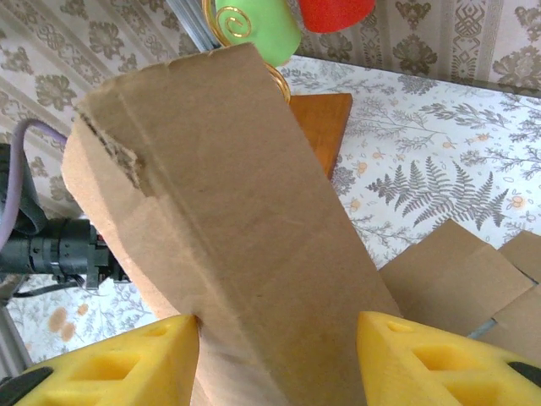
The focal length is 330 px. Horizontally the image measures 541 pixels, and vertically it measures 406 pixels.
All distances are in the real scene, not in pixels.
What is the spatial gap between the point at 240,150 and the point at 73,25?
688 millimetres

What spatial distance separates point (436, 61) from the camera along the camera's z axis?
476mm

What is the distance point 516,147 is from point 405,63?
0.212 meters

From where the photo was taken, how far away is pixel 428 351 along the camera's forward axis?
71 mm

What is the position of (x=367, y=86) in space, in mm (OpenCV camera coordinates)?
(151, -186, 527)

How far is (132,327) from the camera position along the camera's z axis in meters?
0.485

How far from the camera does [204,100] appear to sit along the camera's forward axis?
8.8 cm

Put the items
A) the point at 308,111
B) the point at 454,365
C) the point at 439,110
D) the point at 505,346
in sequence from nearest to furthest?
the point at 454,365
the point at 505,346
the point at 439,110
the point at 308,111

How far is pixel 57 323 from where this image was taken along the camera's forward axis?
548 mm

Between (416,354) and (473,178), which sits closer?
(416,354)

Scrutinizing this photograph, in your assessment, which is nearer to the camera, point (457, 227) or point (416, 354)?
point (416, 354)

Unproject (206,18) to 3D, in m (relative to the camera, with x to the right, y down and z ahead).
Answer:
(-0.068, -0.189, 0.336)

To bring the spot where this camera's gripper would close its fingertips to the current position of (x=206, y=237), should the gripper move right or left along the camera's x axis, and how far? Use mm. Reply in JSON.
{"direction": "left", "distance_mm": 18}

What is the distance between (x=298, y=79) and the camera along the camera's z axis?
0.599 metres

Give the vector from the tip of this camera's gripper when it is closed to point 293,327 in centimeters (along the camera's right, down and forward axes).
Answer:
(0.5, 0.0, 0.0)

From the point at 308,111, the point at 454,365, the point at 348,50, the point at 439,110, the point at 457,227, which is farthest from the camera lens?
the point at 348,50

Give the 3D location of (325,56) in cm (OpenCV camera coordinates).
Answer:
(9.7, -27.2, 61.1)

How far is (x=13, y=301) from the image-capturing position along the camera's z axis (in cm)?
62.0

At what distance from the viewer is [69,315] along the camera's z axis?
54.6 cm

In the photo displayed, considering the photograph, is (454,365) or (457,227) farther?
(457,227)

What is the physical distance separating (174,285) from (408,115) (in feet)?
1.521

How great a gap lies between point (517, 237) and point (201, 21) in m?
0.725

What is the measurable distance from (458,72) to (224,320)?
519 mm

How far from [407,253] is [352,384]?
0.307 m

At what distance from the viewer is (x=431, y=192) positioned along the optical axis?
407mm

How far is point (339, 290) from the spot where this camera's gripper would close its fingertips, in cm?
2.6

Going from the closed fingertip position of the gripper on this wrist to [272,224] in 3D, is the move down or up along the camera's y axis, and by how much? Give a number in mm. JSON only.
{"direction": "up", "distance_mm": 29}
